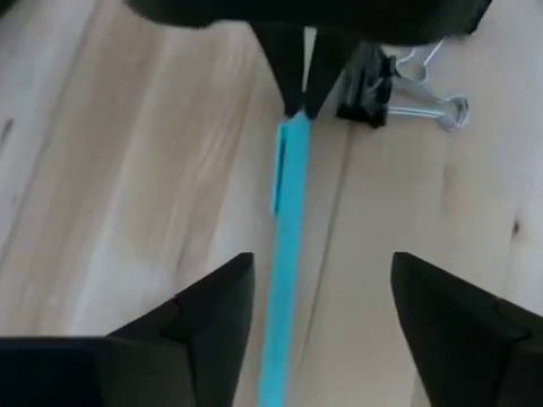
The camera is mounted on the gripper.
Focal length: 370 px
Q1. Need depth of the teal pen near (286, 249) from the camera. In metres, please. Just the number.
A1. 0.144

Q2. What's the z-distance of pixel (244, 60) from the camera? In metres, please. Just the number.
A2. 0.163

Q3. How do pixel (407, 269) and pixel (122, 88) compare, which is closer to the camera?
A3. pixel (407, 269)

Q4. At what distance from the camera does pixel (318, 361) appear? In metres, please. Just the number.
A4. 0.135

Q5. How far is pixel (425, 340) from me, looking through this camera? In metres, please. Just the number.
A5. 0.082

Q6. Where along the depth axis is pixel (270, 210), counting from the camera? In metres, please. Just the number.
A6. 0.148

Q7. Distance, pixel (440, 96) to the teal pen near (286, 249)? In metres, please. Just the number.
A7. 0.096

